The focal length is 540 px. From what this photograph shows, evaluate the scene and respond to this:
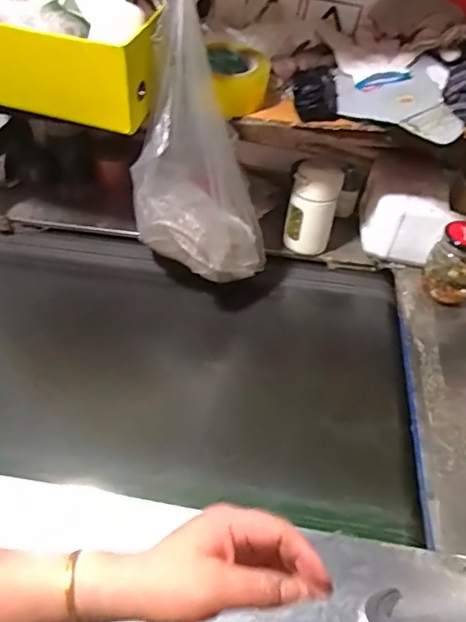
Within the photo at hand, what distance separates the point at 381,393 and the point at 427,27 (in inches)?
22.27

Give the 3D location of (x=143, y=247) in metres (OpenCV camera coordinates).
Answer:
(-0.158, -0.111, 0.939)

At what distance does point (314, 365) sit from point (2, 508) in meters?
0.441

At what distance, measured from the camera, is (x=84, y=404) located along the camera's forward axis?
767 mm

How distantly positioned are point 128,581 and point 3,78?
2.011 feet

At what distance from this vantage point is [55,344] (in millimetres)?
839

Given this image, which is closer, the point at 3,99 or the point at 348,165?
the point at 3,99

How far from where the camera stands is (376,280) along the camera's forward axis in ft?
3.009

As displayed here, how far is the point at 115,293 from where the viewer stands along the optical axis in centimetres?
89.3

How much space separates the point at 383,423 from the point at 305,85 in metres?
0.484

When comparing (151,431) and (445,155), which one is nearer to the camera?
(151,431)

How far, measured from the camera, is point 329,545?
0.574 m

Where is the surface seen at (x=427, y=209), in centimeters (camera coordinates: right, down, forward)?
(31.0, -16.2, 85.7)

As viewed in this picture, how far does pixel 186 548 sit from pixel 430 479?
1.327 ft

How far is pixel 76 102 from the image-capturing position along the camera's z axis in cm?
67.0

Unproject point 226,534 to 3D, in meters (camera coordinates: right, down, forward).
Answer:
(-0.004, 0.145, 0.357)

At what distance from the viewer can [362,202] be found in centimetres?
99.7

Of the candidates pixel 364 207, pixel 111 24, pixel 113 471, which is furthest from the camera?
pixel 364 207

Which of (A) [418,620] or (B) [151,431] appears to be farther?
(B) [151,431]

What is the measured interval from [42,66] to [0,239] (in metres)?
0.413

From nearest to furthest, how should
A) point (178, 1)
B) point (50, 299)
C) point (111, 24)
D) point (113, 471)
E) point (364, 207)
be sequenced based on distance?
point (178, 1)
point (113, 471)
point (111, 24)
point (50, 299)
point (364, 207)

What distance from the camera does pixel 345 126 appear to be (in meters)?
0.722

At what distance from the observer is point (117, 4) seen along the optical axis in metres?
0.739
